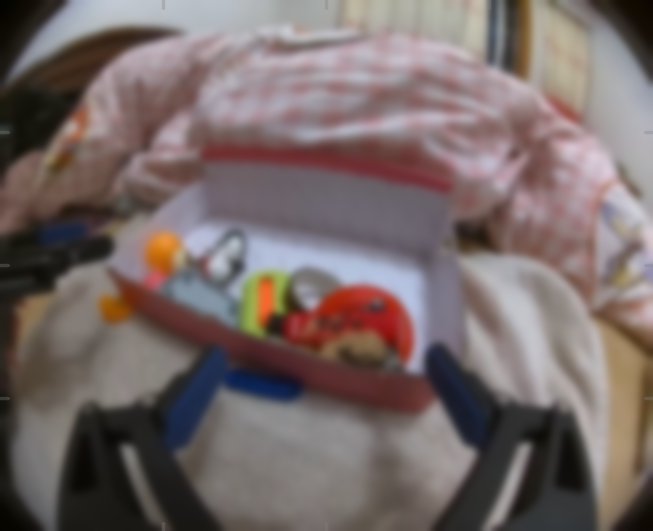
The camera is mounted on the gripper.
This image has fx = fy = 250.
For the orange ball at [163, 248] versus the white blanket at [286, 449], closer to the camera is the white blanket.
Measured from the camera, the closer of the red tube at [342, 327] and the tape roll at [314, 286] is the red tube.
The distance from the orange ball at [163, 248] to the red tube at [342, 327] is 182 mm.
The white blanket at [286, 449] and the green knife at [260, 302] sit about 105 mm from each other.
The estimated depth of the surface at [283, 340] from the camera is 145 mm.
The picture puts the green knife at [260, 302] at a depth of 179 mm.
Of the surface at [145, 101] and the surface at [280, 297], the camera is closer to the surface at [280, 297].
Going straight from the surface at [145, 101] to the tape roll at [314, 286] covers 416 mm.
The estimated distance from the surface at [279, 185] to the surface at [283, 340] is 170 mm.
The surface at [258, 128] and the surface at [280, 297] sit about 164 mm from each other.
